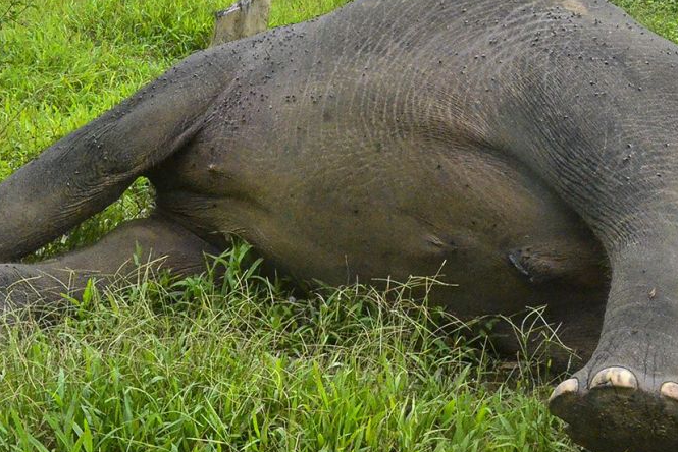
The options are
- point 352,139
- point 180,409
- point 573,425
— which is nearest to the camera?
point 573,425

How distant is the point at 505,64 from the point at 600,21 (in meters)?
0.30

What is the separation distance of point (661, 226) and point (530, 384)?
2.14ft

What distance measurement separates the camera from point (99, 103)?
5.21 meters

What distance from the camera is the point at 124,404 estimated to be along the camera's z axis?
2.55 metres

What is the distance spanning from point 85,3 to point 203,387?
189 inches

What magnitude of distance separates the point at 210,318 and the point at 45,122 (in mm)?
2022

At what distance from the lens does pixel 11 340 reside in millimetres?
2738

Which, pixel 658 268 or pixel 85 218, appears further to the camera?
pixel 85 218

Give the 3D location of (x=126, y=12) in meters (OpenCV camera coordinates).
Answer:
(-1.24, -1.25, 6.81)

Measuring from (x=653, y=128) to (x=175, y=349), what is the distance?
1256 millimetres

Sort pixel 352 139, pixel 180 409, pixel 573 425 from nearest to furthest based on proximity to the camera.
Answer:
pixel 573 425 < pixel 180 409 < pixel 352 139

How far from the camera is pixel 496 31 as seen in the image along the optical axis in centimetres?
309

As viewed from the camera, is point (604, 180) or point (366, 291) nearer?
point (604, 180)

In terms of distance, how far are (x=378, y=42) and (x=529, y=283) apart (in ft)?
2.68

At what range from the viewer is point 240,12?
570 cm

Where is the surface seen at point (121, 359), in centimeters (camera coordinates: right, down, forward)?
(-50, 31, 271)

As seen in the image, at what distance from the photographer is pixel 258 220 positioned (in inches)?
129

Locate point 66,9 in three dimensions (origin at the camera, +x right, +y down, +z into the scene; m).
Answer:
(-1.59, -1.27, 6.85)

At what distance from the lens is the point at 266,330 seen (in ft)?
10.2

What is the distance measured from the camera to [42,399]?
259 cm

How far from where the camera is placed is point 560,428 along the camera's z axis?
2.63 m

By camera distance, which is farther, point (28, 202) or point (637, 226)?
point (28, 202)
